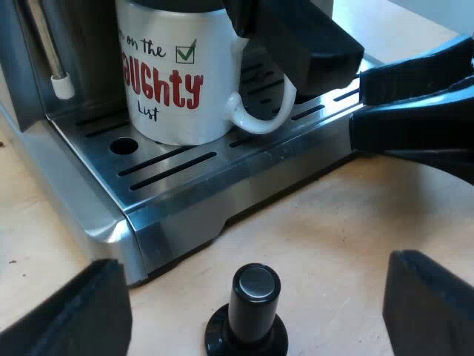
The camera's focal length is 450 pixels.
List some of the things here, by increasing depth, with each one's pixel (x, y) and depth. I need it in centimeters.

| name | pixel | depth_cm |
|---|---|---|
| black coffee tamper | [249, 325] | 23.3 |
| white mug | [181, 72] | 27.2 |
| silver espresso machine | [127, 196] | 27.4 |

